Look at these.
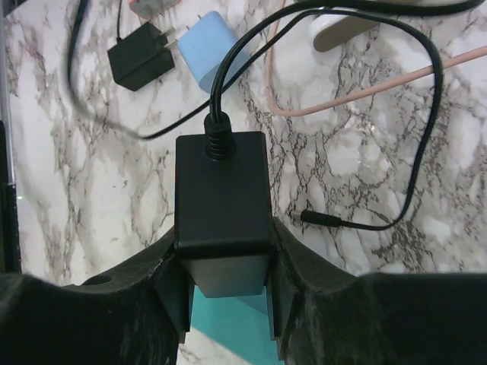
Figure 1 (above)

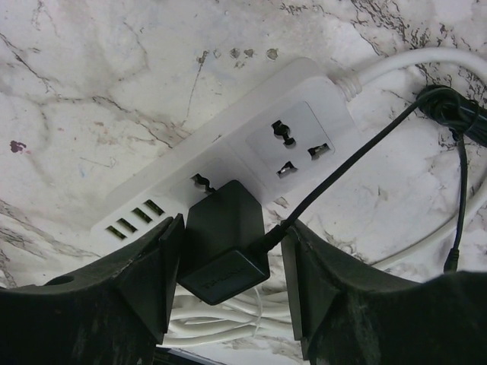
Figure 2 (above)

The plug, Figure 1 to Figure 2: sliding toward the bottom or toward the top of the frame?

toward the bottom

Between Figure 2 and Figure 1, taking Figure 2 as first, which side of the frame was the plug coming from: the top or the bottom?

the bottom

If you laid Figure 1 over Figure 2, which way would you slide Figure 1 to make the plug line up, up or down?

down

